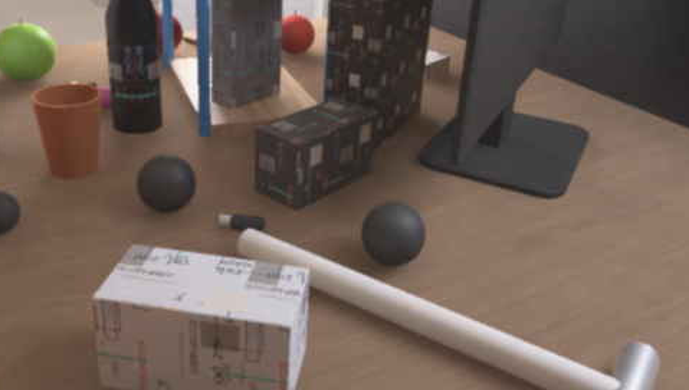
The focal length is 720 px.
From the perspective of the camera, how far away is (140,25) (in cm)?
79.7

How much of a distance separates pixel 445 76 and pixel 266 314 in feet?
2.438

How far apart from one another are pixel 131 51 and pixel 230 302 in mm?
449

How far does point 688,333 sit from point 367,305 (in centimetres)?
26.0

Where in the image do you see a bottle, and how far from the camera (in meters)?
(133,42), 0.803 meters

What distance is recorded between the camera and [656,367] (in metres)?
0.523

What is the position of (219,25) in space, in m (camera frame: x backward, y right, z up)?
(-0.871, -0.155, 0.209)

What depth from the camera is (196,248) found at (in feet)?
2.130

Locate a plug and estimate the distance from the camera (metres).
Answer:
[240, 222], 0.671 metres

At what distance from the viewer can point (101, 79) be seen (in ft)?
3.320

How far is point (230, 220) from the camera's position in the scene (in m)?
0.673

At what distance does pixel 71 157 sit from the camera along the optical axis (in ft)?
2.401

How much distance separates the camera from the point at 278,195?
728 millimetres

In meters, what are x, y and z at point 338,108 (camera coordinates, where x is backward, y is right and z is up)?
(-0.773, -0.006, 0.093)

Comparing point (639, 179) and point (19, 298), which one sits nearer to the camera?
point (19, 298)

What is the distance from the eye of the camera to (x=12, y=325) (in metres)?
0.540

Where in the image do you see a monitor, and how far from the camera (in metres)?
(522, 0), 0.723 metres

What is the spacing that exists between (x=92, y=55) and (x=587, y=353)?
0.865 m
